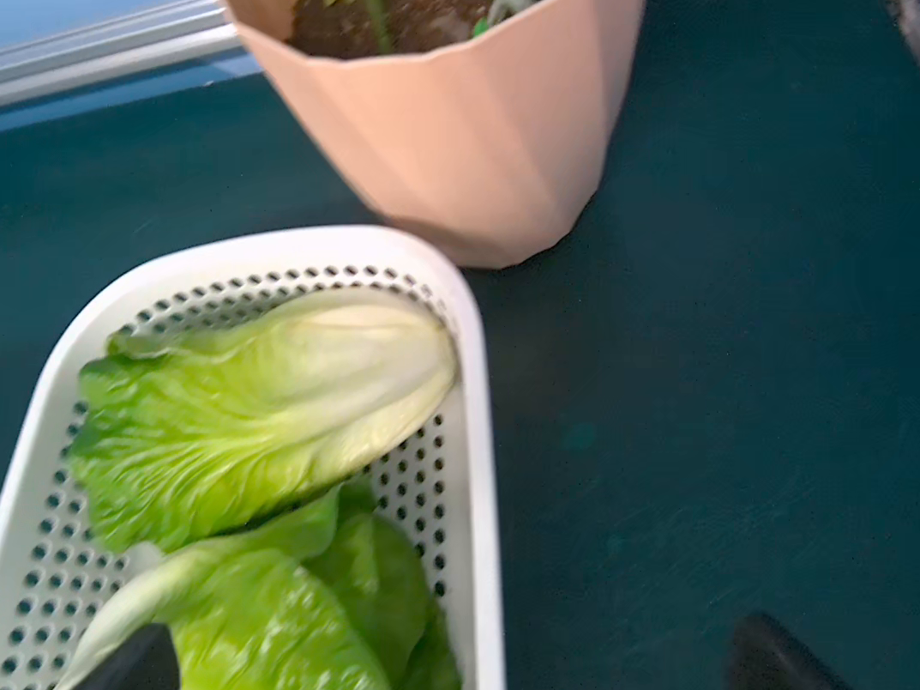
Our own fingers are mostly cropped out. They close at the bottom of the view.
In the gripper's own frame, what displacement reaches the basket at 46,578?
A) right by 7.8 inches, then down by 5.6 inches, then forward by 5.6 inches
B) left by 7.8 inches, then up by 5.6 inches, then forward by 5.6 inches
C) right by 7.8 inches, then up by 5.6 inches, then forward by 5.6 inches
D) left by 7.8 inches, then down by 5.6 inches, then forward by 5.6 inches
D
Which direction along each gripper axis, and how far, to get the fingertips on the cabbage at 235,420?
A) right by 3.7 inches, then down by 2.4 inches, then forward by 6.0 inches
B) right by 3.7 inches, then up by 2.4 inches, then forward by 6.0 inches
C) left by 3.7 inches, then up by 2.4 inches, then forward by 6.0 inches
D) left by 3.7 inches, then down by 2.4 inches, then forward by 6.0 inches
D
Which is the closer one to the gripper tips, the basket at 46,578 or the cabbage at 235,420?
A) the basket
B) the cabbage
B
